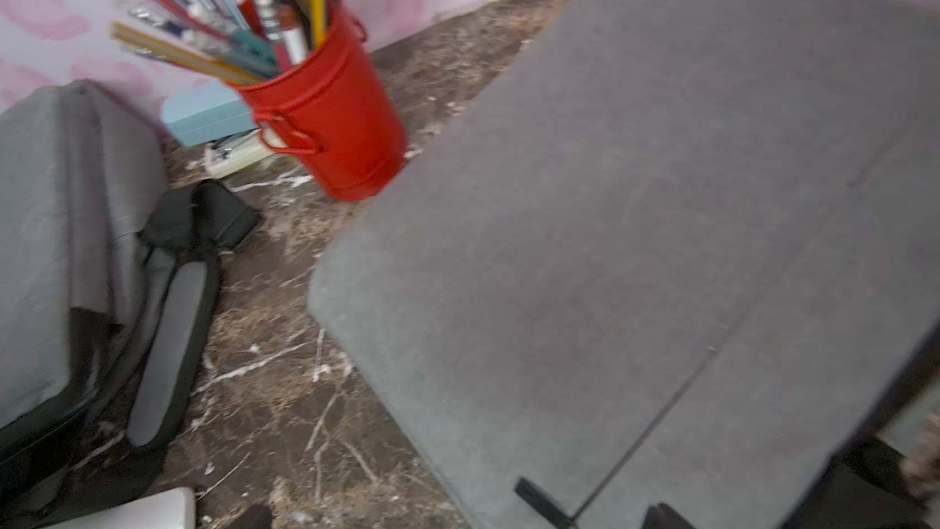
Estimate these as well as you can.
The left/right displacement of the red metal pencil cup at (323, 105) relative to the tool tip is 9.4 centimeters to the left.
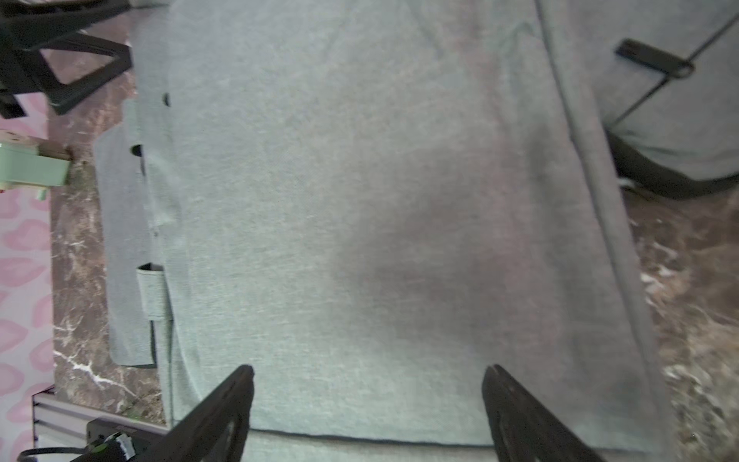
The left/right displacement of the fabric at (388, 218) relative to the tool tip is 1.0 centimeters to the right.
